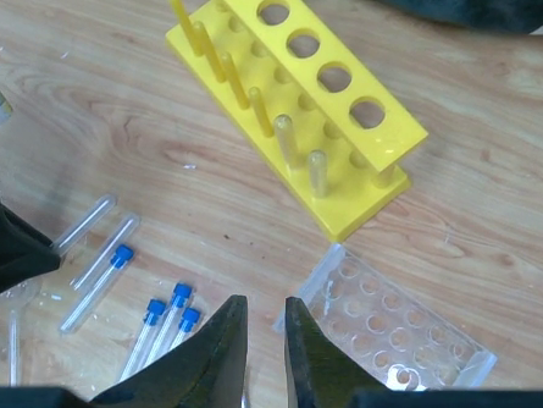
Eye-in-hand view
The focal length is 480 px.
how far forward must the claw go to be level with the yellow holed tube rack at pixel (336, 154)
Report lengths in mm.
About 211 millimeters.
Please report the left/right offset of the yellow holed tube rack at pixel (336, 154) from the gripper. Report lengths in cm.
Right: 5 centimeters.
